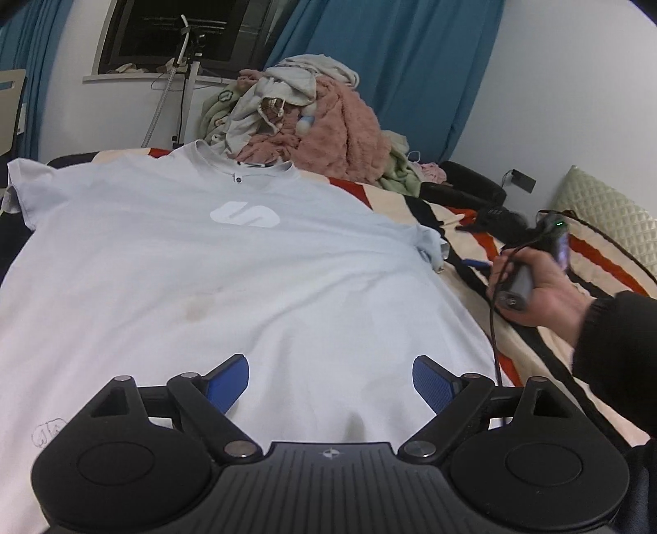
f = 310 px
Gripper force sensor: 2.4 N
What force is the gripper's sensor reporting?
2.4 N
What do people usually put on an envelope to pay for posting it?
A postage stamp
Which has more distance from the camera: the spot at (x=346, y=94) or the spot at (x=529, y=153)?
spot at (x=529, y=153)
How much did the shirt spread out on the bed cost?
I can't tell the shirt's price from the photo.
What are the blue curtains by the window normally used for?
Blocking light and giving privacy
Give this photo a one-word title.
Laundry
